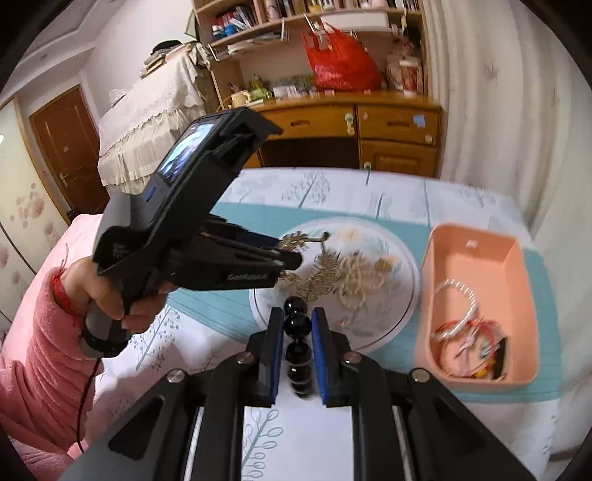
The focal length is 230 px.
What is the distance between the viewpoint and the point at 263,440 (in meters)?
0.150

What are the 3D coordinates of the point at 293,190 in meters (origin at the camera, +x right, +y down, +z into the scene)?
(-0.007, -0.118, 0.405)

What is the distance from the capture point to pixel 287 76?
1096mm

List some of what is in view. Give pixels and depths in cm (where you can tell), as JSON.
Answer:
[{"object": "pink fleece sleeve", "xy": [52, 351]}, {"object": "table", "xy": [178, 355], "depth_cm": 22.0}, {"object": "peach-pink plastic rectangular tray", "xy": [474, 252], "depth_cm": 22.2}, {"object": "white beaded bracelet", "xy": [459, 292]}]

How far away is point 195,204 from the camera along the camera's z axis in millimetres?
104

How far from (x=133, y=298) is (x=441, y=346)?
0.257m

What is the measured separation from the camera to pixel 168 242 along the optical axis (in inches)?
4.05

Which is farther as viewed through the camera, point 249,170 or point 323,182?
point 249,170

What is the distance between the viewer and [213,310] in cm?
25.7

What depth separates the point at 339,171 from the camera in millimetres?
425

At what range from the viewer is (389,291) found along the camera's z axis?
23.2 cm

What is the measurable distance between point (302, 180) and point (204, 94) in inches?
44.96

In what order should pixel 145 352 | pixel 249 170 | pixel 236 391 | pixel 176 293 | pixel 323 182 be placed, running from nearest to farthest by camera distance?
pixel 236 391, pixel 145 352, pixel 176 293, pixel 323 182, pixel 249 170

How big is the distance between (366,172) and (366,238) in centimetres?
18.5

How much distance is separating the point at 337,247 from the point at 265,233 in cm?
11.3

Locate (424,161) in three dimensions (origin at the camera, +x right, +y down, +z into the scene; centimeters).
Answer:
(52.4, -38.4, 77.0)

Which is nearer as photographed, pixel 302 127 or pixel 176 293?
pixel 176 293

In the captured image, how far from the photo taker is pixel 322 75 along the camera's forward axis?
0.789 metres
